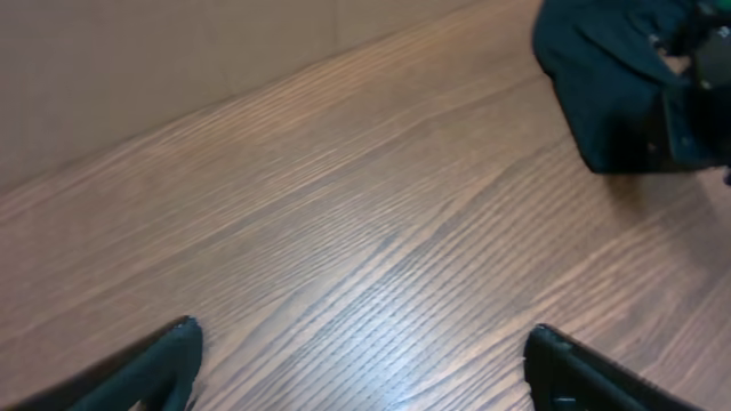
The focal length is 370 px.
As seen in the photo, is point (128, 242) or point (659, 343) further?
point (128, 242)

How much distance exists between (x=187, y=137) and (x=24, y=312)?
0.710 feet

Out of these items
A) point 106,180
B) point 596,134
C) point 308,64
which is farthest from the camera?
point 308,64

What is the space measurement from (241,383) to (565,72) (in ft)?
1.669

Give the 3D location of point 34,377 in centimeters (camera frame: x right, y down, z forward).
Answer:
(-26.0, 13.4, 28.8)

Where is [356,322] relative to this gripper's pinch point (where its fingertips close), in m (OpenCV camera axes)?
(-0.008, 0.065, 0.220)

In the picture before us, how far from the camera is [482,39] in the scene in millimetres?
517

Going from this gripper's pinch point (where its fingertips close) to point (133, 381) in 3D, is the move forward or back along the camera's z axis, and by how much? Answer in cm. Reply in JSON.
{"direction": "back", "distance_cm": 2.8}

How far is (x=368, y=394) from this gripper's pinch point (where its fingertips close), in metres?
0.222

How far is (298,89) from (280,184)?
14.2 cm

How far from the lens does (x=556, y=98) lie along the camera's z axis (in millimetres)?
460

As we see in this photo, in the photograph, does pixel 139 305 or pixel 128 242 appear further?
pixel 128 242

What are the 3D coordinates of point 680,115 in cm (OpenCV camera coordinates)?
(26.8, -7.8, 31.5)

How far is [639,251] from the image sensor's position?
355 millimetres

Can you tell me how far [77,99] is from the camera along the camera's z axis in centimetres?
34.5

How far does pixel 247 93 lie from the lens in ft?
1.483

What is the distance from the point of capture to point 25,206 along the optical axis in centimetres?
36.6

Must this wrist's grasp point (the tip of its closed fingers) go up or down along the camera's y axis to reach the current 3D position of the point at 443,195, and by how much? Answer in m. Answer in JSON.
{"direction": "up", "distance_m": 0.045}

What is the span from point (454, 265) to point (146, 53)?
13.84 inches

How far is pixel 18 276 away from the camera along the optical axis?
32.9 centimetres

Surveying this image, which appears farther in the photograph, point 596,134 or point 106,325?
point 596,134

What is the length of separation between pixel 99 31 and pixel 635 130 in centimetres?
55.5

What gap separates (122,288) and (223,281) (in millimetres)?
88

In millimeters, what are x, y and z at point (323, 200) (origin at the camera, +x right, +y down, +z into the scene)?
(-44, -6, 377)

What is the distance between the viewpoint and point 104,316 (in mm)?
313

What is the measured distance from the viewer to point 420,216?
0.370 m

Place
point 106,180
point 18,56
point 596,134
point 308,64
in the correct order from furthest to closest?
point 308,64 → point 596,134 → point 106,180 → point 18,56
